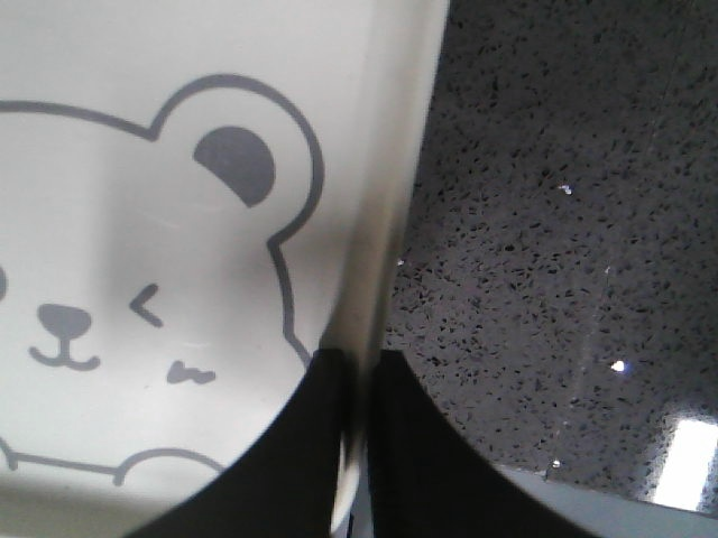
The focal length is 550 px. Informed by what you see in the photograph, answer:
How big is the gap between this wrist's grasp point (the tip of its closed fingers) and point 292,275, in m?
0.030

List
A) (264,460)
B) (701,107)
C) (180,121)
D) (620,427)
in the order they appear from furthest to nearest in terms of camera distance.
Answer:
(620,427)
(701,107)
(180,121)
(264,460)

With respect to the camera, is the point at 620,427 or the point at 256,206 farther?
the point at 620,427

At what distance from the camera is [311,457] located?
0.076 meters

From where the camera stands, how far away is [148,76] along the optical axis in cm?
11.7

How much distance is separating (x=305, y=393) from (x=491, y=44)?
14.4 centimetres

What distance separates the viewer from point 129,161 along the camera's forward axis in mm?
121

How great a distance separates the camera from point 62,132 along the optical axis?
0.120 m

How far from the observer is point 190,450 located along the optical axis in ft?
0.454

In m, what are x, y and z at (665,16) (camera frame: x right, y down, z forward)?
(0.102, -0.078, 0.186)

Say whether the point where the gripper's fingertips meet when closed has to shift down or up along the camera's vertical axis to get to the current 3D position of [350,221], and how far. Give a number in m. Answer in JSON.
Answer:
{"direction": "up", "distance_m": 0.037}

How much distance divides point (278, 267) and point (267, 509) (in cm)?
6.9

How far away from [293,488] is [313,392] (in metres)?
0.027

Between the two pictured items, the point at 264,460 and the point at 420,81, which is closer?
the point at 264,460

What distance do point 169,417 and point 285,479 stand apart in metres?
0.077

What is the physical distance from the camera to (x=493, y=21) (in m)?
0.188

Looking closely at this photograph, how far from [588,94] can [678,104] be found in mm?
30

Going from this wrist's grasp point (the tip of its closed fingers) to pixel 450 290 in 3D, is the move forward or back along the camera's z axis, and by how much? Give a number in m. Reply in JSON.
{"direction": "forward", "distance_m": 0.083}

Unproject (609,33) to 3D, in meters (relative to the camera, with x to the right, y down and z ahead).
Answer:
(0.084, -0.073, 0.188)

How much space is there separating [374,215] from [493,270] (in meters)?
0.090

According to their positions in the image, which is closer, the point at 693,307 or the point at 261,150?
the point at 261,150

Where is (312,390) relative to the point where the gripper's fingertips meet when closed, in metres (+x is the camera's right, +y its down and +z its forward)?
(-0.008, -0.006, -0.025)

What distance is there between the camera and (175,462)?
13.9 centimetres

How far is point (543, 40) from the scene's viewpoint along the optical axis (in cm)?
18.9

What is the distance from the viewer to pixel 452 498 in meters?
0.066

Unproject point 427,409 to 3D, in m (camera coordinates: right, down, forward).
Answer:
(0.011, 0.026, 0.091)

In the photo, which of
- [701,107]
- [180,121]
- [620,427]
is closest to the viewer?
[180,121]
